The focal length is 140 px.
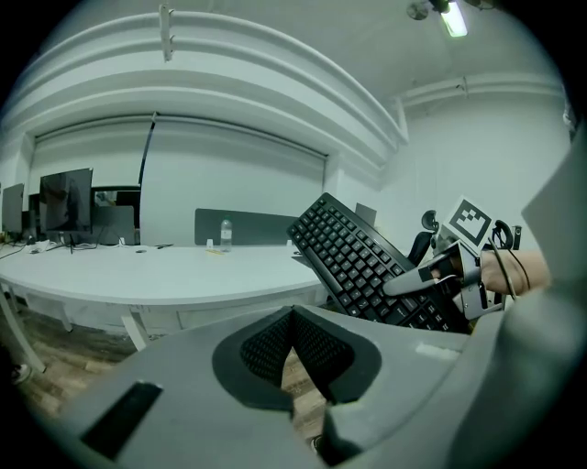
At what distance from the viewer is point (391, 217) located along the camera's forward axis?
1767mm

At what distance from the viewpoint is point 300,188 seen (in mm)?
1436

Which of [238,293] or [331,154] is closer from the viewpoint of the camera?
[238,293]

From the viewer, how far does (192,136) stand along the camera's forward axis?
0.845m

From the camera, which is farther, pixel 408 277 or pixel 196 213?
pixel 196 213

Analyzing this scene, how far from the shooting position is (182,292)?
0.337 metres

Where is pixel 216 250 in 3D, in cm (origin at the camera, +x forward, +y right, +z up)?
(79.6, -47.9, -9.8)

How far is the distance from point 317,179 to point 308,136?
0.492m

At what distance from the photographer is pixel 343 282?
22.7cm

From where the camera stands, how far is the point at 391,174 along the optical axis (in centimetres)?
173.9

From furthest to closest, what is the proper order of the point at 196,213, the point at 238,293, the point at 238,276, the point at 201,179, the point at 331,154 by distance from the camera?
the point at 331,154
the point at 201,179
the point at 196,213
the point at 238,276
the point at 238,293

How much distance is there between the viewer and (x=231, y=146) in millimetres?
1027

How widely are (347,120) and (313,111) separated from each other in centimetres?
48.3

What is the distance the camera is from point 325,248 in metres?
0.272

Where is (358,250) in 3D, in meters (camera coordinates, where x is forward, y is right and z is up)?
(0.231, 0.114, -0.028)

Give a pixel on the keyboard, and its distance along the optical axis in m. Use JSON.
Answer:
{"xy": [367, 264], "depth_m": 0.215}

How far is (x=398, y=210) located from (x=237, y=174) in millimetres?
2076

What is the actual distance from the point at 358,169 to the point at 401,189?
734 mm
